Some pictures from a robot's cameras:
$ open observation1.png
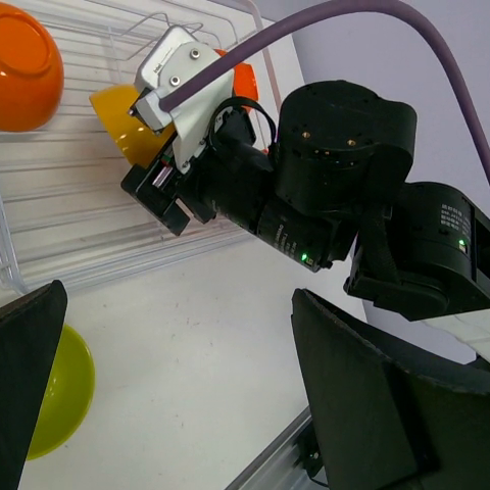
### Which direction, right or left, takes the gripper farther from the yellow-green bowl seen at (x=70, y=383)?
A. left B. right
B.

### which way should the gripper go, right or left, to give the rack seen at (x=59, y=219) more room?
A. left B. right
B.

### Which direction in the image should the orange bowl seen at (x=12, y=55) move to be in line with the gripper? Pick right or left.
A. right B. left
A.

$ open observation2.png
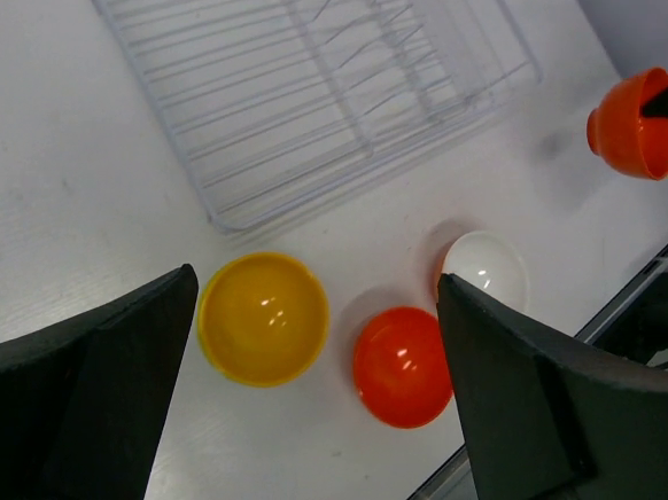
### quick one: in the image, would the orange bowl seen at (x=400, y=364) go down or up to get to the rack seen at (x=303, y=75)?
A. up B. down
A.

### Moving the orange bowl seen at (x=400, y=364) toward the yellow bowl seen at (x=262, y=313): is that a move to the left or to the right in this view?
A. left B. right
A.

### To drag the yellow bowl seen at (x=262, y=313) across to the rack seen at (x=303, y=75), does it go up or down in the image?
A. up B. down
A.

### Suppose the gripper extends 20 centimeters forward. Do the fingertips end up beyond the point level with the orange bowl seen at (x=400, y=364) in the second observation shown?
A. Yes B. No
A.

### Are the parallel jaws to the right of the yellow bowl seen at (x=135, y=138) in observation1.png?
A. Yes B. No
A.

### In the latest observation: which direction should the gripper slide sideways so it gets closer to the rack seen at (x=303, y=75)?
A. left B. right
A.

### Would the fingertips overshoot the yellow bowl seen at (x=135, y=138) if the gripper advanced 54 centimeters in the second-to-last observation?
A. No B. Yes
B.

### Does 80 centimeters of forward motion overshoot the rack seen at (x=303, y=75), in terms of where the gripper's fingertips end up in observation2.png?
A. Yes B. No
A.

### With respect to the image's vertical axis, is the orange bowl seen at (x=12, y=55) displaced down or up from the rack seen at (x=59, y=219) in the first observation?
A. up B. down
A.

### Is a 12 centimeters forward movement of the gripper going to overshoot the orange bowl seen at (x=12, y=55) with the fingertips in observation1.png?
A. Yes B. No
B.

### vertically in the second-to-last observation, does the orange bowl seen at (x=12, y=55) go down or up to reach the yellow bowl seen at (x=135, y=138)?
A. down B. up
A.

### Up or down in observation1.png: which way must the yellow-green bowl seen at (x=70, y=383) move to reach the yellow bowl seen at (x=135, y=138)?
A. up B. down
A.

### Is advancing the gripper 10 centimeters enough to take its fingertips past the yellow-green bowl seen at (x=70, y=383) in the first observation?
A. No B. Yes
B.

